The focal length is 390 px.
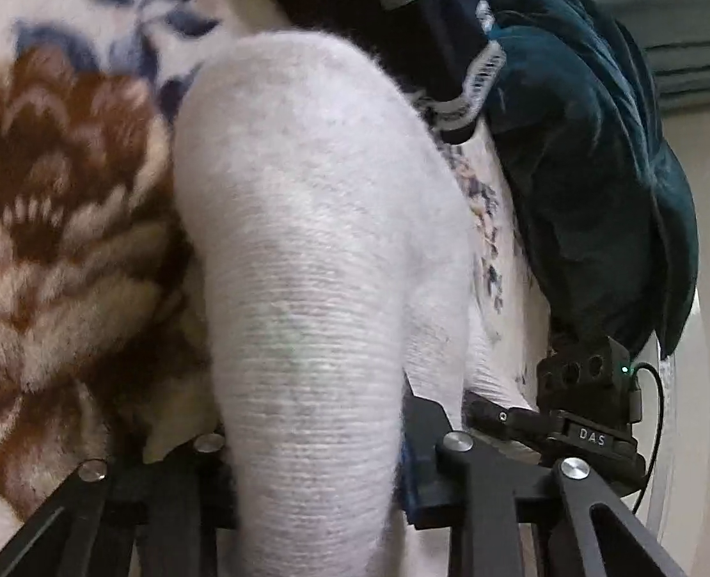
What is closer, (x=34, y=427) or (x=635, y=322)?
(x=34, y=427)

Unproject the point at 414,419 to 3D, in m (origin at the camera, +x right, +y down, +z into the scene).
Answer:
(0.016, 0.034, 0.097)

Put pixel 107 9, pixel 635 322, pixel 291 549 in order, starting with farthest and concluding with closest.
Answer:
pixel 635 322 → pixel 107 9 → pixel 291 549

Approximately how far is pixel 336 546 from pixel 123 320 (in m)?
0.090

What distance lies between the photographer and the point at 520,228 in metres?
0.629

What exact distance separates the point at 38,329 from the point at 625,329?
2.978ft

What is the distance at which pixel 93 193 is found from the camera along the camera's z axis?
9.7cm

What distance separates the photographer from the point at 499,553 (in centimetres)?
5.2

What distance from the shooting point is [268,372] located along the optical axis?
7.0cm

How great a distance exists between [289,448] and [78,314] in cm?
7.7

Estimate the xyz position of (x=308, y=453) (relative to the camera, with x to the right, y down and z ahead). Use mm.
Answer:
(-8, 31, 68)

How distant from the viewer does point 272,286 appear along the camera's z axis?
0.072 m

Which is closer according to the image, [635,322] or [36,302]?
[36,302]

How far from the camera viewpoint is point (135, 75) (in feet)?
0.351

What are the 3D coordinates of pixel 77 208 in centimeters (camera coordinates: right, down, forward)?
(-8.3, -2.3, 9.3)

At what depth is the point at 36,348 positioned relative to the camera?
0.081m

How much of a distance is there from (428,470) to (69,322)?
10.5cm

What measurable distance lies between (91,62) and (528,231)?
666 millimetres

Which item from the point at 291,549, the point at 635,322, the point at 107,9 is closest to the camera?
the point at 291,549

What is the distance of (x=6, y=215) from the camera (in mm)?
74

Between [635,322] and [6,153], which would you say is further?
[635,322]

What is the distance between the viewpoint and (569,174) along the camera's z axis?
55.3 centimetres

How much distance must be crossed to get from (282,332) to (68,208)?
0.081 meters
